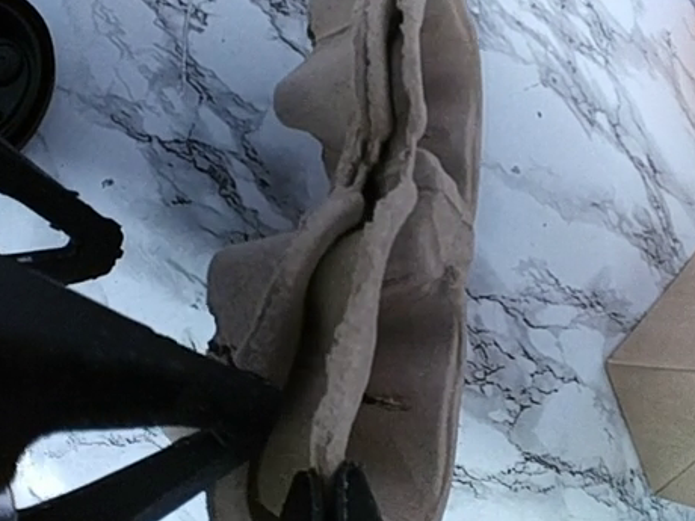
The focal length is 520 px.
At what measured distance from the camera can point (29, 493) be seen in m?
0.179

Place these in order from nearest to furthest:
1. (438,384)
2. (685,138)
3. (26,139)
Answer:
(438,384) < (26,139) < (685,138)

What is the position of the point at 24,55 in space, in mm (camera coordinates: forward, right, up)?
(181, -138, 86)

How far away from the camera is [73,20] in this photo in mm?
195

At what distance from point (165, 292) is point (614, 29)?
0.328m

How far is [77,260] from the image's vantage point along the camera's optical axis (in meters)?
0.137

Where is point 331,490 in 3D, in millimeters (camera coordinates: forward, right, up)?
(88, -3, -41)

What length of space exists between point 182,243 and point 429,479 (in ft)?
0.438

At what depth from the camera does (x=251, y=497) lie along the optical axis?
104 millimetres

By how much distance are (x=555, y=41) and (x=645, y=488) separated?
298 mm

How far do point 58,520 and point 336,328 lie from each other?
0.206 ft

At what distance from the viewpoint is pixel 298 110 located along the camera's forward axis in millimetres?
162

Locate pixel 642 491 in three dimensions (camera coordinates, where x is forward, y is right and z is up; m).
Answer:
(0.291, 0.199, -0.157)

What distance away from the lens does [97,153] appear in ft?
0.647

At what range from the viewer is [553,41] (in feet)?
0.929

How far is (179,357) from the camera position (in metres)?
0.069

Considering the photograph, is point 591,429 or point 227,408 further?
point 591,429

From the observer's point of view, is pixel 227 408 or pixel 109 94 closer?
pixel 227 408

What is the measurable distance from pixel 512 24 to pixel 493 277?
14.8 cm

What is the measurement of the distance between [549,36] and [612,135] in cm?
7.3

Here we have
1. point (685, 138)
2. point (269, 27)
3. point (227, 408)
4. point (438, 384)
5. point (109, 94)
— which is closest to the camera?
point (227, 408)

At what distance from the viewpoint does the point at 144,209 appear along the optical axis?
20.3 cm

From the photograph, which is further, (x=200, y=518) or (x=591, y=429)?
(x=591, y=429)
